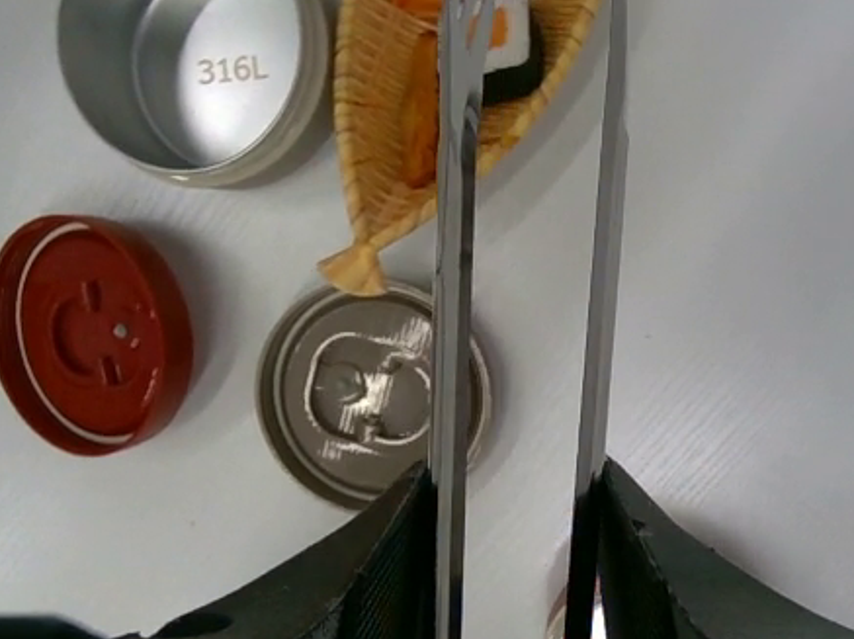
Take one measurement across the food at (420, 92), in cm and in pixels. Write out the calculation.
Actual size ≈ 6.8 cm
Edges: (420, 38), (420, 186)
Apparent size = 186 - 38 = 148 px
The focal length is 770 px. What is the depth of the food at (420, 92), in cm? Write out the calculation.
Distance from the camera = focal length × actual size / apparent size = 770 × 6.8 / 148 = 35.4 cm
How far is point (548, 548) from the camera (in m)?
0.386
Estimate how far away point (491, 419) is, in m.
0.373
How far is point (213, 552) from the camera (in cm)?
40.4
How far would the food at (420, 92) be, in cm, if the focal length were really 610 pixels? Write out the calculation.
Distance from the camera = focal length × actual size / apparent size = 610 × 6.8 / 148 = 28.0 cm
